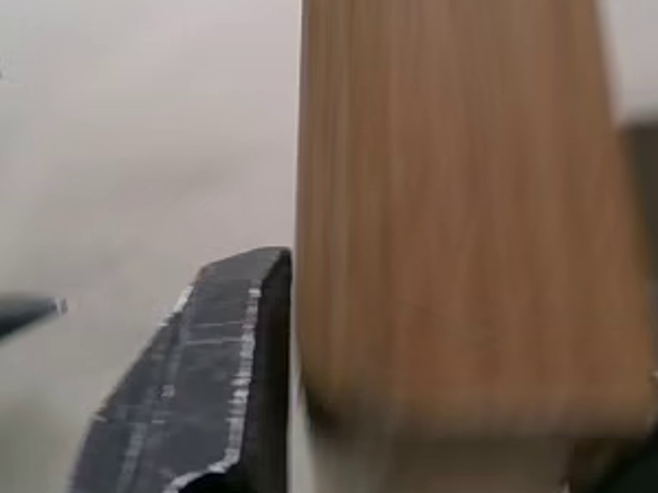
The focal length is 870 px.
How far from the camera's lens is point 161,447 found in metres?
0.065

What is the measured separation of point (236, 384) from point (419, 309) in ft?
0.053

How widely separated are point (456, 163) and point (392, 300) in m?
0.014

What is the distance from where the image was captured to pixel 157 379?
0.238 feet

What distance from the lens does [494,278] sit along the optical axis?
7.1 cm

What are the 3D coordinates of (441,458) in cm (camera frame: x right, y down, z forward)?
(0.9, 1.7, 7.0)

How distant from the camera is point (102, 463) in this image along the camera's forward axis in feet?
0.212

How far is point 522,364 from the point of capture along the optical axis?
0.068m

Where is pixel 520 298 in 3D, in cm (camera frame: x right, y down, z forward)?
(1.6, 0.4, 7.0)

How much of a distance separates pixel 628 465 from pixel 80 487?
44 mm

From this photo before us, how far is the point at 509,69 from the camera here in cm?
8.2

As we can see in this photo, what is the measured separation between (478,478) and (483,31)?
0.042m

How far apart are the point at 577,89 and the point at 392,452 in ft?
0.124

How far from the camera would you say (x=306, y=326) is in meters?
0.080

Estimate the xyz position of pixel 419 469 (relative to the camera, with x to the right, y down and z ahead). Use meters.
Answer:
(0.008, 0.019, 0.072)

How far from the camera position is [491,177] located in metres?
0.076

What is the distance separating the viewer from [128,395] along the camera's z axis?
71 mm
